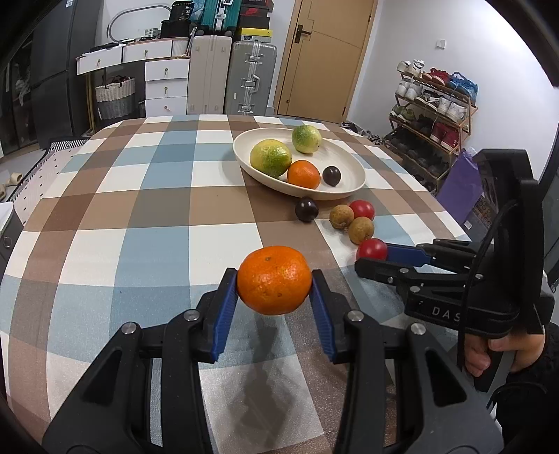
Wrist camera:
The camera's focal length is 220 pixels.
Who's farther from the camera here, point column 189, row 333 or point column 114, row 272? Answer in a sentence.

Ranking point column 189, row 333 and point column 114, row 272 by depth, the farther comes out as point column 114, row 272.

Who's farther from the camera here, point column 195, row 260 or point column 439, row 150? Answer in a sentence.

Ranking point column 195, row 260 and point column 439, row 150 by depth, the farther comes out as point column 439, row 150.

Who's farther from the camera here, point column 258, row 273 or point column 434, row 272? Answer in a sentence.

Ranking point column 258, row 273 and point column 434, row 272 by depth, the farther comes out as point column 434, row 272.

What's the depth of point column 178, row 47 in this frame (inches)? Answer in a sentence.

Point column 178, row 47 lies at roughly 42.6in from the camera.

